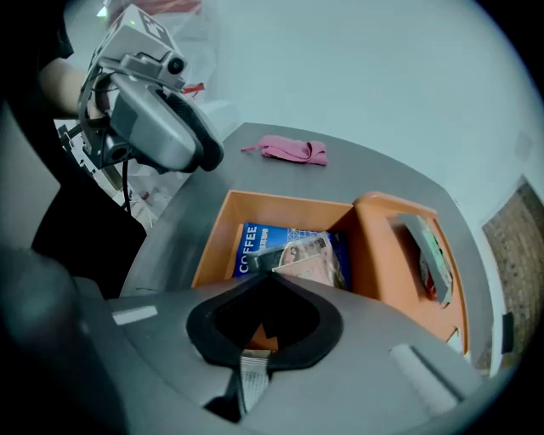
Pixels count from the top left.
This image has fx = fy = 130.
How far off is the small pale packet at (308, 259) from whoever took this picture, in inches? Number only. 5
How far off is point (300, 95) from whoever took this picture, in inches? Number only. 13
How far off is the blue coffee pack at (247, 249) from whoever took this picture, in inches? Number only. 5
How far off is point (346, 170) from whoever took this picture, in inches? Number only. 11
How far off is point (353, 176) from whoever took this picture, in inches? Number only. 10
